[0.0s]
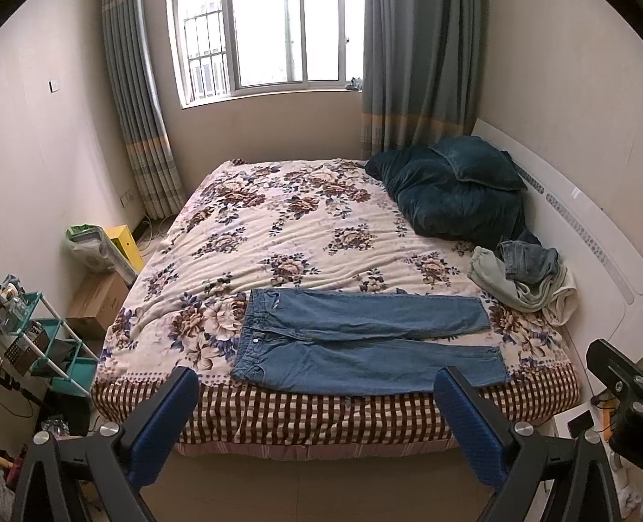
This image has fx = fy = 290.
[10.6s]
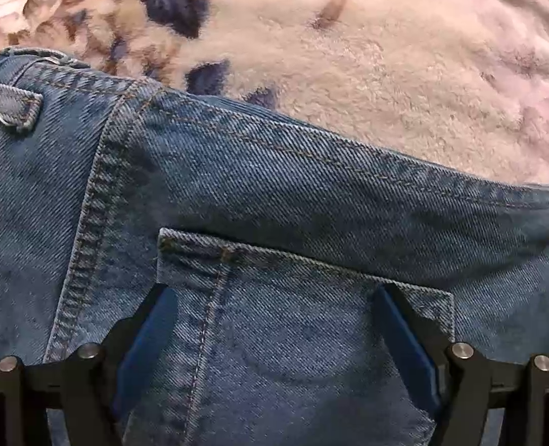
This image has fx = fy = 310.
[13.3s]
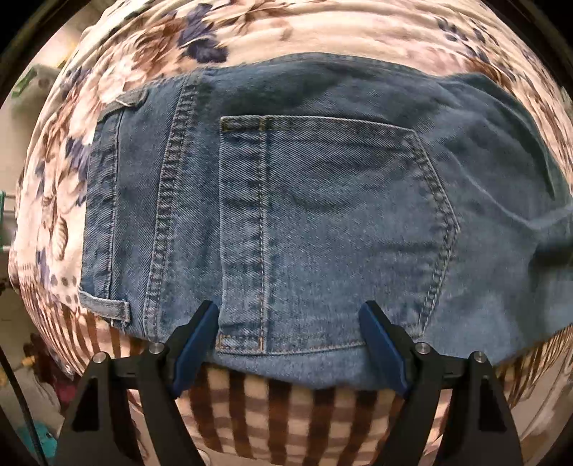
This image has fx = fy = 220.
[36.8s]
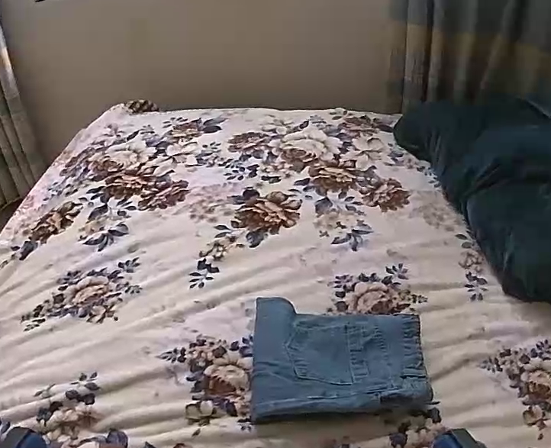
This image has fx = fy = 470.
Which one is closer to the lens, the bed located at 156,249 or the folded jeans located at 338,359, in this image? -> the folded jeans
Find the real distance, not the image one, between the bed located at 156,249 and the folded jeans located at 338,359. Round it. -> 44 centimetres
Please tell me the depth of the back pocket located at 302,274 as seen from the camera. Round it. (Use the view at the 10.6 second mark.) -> 12 centimetres
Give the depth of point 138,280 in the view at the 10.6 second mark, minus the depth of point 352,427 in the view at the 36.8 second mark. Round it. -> -49 centimetres
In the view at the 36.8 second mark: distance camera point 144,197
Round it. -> 109 centimetres
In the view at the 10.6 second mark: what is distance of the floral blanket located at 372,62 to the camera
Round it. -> 13 centimetres
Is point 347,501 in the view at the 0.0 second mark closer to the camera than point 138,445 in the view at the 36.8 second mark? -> no
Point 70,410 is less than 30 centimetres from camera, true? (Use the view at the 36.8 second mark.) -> no
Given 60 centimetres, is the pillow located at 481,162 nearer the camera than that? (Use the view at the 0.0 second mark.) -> no
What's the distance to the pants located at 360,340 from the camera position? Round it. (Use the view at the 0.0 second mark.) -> 77 centimetres
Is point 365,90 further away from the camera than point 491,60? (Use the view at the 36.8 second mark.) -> yes
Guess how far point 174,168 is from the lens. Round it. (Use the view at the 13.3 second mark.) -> 11 centimetres
